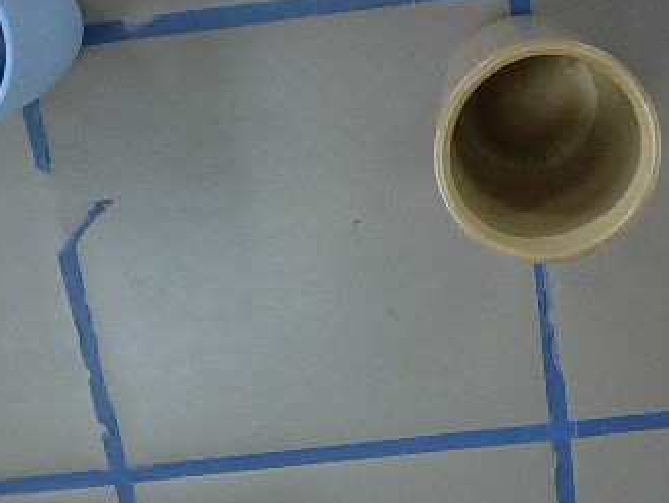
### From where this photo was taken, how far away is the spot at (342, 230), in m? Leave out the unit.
0.488

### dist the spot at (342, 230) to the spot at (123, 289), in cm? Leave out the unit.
12.1

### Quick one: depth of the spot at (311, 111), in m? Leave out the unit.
0.471

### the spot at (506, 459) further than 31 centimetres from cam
Yes

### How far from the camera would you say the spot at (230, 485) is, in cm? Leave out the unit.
54.5

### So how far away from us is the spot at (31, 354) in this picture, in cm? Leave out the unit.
53.6

